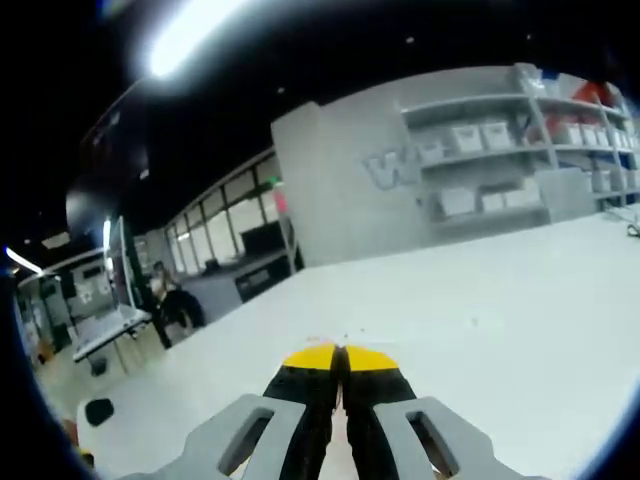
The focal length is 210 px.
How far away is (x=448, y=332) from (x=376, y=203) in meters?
2.313

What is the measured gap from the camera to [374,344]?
32.7cm

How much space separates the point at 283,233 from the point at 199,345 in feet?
7.559

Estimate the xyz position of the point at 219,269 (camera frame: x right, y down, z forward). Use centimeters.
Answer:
(-139.3, 25.2, 227.3)

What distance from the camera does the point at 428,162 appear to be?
176.9 centimetres

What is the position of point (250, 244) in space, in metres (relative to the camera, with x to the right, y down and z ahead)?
(-1.315, -0.064, 3.110)

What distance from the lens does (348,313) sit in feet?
1.560

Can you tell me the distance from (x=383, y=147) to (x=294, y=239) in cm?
161.9

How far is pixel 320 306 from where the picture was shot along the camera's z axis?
1.827 ft

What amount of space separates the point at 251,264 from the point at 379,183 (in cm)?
175.5

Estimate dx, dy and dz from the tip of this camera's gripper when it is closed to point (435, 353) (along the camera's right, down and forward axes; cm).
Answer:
(13.4, 9.6, 12.6)

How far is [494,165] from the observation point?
1796 mm

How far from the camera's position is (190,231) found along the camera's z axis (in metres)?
4.292

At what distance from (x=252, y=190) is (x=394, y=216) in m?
2.554

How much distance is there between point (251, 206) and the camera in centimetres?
361.1

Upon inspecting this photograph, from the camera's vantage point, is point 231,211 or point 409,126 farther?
point 231,211

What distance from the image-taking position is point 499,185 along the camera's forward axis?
1827 millimetres

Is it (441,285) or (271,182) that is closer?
(441,285)

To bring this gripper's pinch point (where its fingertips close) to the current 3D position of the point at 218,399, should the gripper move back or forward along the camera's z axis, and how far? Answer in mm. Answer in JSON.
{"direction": "forward", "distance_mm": 105}

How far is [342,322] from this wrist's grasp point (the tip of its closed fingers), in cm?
32.8

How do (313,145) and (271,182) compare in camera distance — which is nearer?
(313,145)

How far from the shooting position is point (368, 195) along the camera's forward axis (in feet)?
8.181

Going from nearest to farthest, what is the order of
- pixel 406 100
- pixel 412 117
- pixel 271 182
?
pixel 412 117
pixel 406 100
pixel 271 182

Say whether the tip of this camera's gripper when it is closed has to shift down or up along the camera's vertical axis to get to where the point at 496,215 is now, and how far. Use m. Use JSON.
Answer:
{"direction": "up", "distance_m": 0.387}

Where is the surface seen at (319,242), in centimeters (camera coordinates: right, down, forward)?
(-19.6, -7.7, 266.8)

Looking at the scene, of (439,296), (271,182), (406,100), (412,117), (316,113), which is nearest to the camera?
(439,296)

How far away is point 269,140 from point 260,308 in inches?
126.57
